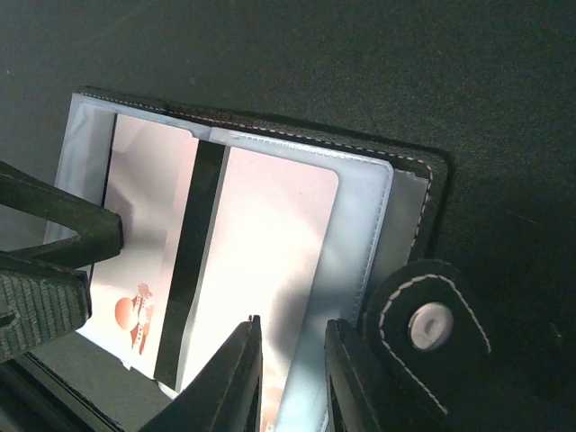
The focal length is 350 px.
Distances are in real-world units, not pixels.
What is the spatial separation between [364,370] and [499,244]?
0.151ft

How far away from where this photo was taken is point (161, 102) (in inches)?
5.30

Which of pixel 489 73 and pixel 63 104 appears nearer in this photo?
pixel 489 73

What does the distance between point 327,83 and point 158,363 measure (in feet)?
0.358

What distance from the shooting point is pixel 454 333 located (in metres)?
0.081

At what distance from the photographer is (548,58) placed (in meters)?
0.079

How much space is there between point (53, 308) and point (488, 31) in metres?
0.128

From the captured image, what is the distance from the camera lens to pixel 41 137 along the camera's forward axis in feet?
0.568

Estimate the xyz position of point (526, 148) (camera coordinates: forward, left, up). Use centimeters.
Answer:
(8.1, -5.6, 1.6)

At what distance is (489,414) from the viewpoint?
85 millimetres

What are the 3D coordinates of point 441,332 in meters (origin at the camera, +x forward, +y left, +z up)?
(0.081, -0.036, -0.027)

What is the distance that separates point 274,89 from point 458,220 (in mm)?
67

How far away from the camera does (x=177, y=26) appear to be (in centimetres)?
13.1

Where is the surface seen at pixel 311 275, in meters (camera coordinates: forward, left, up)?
(0.095, -0.007, -0.016)

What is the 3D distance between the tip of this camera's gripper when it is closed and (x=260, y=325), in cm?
1.0

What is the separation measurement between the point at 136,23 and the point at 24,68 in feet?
0.273

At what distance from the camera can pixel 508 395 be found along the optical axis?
0.083m

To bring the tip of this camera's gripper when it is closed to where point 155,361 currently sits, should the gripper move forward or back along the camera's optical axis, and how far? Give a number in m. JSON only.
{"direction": "forward", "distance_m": 0.029}

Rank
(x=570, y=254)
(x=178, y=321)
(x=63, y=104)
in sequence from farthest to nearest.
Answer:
(x=63, y=104) → (x=178, y=321) → (x=570, y=254)

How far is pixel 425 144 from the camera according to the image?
3.59 inches

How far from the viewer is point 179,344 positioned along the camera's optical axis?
11.8cm

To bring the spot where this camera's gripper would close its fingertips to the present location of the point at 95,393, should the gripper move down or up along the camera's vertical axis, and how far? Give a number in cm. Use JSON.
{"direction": "down", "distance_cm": 4.5}

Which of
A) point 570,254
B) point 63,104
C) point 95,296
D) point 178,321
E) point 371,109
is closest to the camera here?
point 570,254

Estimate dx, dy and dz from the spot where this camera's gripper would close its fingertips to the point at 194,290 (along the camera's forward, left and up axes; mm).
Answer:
(19, 32, 10)

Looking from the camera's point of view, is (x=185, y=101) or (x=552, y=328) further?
(x=185, y=101)

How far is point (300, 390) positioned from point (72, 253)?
0.308ft

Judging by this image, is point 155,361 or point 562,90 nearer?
point 562,90
